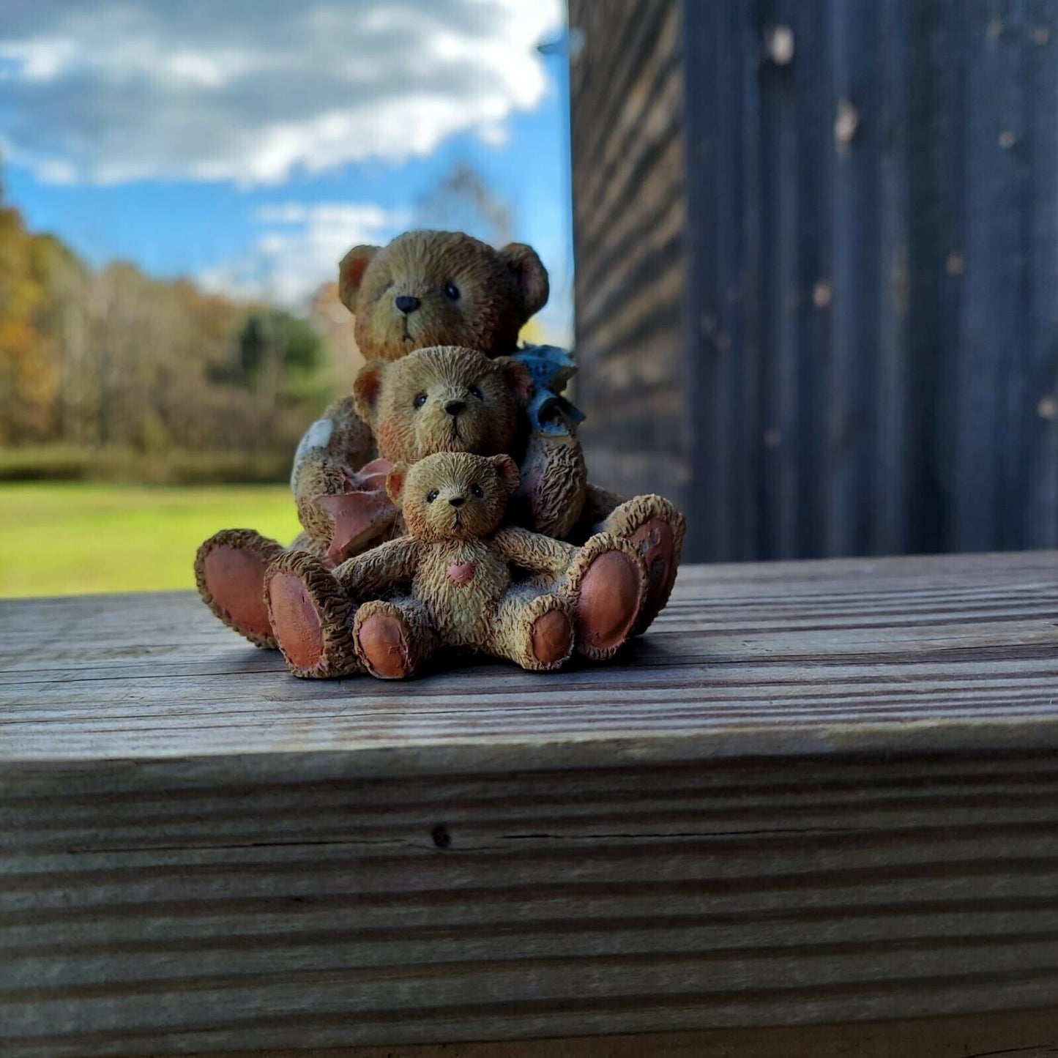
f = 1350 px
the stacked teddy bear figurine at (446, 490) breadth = 7.2cm
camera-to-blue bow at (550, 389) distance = 24.3cm
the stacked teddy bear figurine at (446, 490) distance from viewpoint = 21.7cm
